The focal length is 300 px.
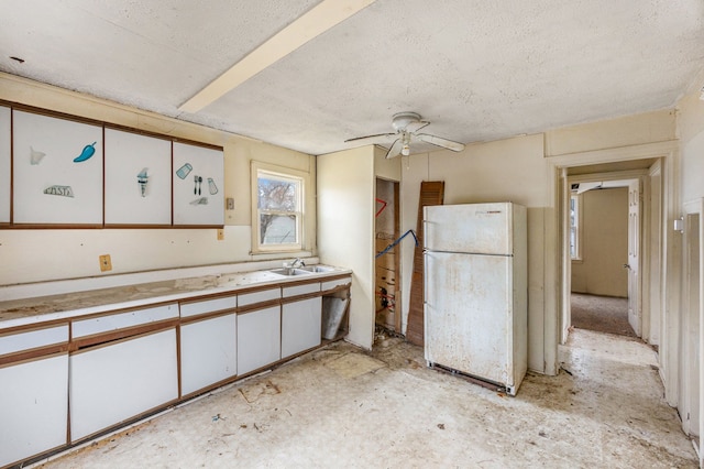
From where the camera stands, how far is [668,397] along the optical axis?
2516mm

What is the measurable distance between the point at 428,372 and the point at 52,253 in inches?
135

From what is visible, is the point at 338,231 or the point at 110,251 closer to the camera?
the point at 110,251

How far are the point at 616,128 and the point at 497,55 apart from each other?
186 cm

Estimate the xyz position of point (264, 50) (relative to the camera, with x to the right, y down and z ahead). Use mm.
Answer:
(-499, -1052, 1706)

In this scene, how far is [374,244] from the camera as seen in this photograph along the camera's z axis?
370 cm

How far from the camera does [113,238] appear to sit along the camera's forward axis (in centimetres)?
256

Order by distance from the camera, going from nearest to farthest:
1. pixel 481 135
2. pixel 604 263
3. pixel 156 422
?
pixel 156 422 → pixel 481 135 → pixel 604 263

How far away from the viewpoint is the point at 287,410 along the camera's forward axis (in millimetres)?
2430

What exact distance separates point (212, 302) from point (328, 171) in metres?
2.29

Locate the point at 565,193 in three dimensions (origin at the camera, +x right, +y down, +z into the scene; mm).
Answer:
(2777, -535, 3879)

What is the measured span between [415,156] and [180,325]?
328cm

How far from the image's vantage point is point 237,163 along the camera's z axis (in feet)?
11.1

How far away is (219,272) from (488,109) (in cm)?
306

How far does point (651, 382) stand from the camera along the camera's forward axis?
9.32 feet

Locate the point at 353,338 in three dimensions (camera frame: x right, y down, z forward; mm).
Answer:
(21, 1336, 3842)

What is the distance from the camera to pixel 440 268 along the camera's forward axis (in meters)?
3.07

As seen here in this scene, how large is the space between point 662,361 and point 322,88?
380 cm

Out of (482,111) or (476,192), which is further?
(476,192)

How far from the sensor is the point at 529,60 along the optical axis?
180 cm

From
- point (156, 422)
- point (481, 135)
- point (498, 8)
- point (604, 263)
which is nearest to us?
point (498, 8)

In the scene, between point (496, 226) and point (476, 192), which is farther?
point (476, 192)

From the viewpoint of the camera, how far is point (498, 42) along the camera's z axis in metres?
1.63
